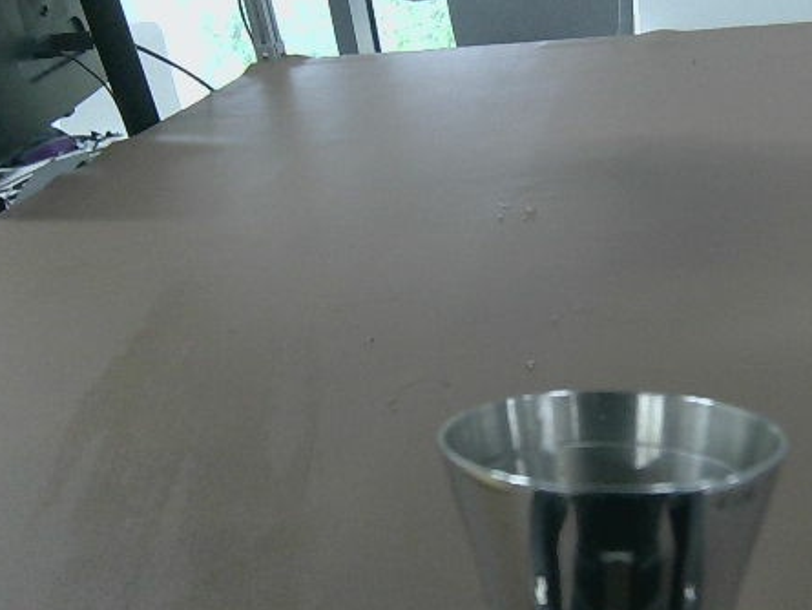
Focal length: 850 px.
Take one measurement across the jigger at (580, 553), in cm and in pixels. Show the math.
Physical size ≈ 3.7 cm
Opposite edges: (473, 553), (749, 553)
Size in pixels = 749 − 473 = 276 px
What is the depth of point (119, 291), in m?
0.647
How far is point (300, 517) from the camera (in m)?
0.390
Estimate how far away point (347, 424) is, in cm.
45.3
